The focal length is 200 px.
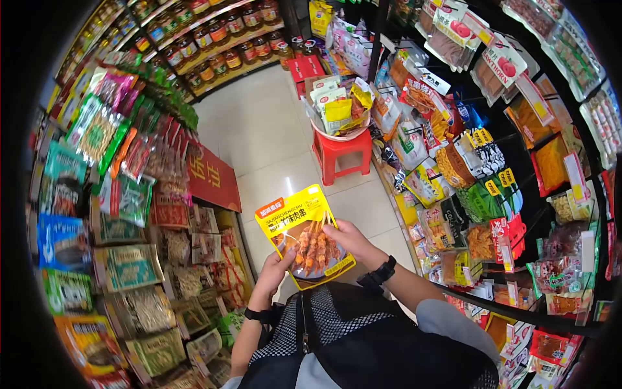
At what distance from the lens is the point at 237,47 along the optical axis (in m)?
1.457

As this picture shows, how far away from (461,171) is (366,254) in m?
0.487

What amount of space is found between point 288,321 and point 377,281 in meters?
0.227

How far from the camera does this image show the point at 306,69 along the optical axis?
5.016ft

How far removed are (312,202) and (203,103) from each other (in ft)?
7.555

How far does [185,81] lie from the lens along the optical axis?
1444mm

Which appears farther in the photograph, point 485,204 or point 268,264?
point 485,204

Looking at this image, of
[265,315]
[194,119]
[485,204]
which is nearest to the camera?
[265,315]

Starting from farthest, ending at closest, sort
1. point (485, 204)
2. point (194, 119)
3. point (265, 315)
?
point (194, 119) > point (485, 204) > point (265, 315)

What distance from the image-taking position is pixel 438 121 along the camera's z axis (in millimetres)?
636

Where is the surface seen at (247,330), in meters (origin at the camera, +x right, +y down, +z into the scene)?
(-0.178, 0.300, 0.345)

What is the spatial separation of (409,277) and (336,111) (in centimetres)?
81.9

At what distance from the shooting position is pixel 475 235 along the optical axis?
62.9cm

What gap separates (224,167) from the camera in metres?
1.351

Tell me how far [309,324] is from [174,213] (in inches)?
30.90

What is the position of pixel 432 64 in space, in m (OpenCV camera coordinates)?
(0.437, -0.545, 0.603)

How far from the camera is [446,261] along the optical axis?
0.870 metres

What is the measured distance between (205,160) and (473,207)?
1.435m

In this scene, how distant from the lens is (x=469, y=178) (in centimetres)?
59.7

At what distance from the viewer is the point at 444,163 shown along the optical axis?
2.192 feet

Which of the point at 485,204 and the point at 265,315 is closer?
the point at 265,315

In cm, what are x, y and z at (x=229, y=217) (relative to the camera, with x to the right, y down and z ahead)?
(-67.4, 14.6, 126.0)

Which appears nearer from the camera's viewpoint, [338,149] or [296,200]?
[296,200]
